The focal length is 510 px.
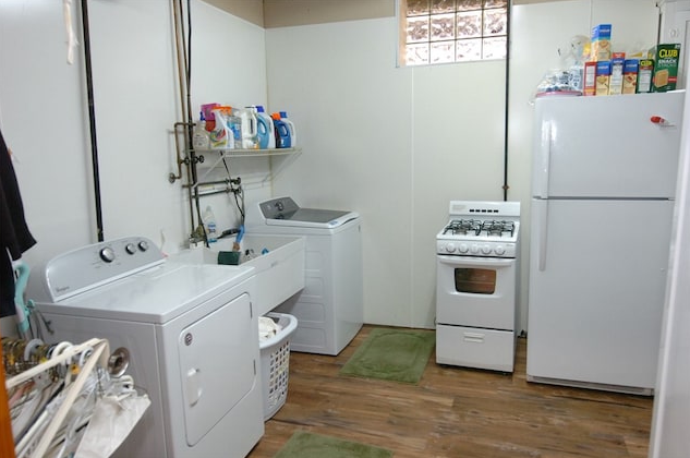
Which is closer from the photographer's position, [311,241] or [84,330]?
[84,330]

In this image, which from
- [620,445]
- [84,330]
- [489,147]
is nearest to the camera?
[84,330]

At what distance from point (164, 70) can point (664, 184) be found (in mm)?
2673

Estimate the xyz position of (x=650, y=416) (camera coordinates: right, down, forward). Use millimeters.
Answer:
(1554, 952, 2590)

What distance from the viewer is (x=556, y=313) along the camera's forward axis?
2.83 meters

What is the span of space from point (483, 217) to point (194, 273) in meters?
2.01

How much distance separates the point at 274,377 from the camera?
2647 millimetres

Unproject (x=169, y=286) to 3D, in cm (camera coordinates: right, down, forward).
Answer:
(-70, 23, 202)

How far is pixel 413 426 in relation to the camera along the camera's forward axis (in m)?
2.55

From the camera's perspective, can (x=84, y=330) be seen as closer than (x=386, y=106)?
Yes

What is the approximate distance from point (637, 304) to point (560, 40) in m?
1.70

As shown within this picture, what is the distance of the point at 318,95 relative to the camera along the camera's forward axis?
3789 millimetres

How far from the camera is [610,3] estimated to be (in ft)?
10.3

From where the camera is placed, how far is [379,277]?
3.87 m

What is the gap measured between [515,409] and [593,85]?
5.88 ft

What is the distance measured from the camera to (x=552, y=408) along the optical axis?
8.84ft

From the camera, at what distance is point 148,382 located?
5.80ft

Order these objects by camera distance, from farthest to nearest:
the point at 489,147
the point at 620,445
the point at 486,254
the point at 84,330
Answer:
the point at 489,147 > the point at 486,254 > the point at 620,445 > the point at 84,330

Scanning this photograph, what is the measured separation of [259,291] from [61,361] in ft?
5.50

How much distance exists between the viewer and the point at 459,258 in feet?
9.89

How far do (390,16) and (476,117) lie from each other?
0.92m

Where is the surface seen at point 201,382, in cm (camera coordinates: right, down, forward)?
(-55, 58, 194)

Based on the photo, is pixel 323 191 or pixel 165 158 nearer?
pixel 165 158
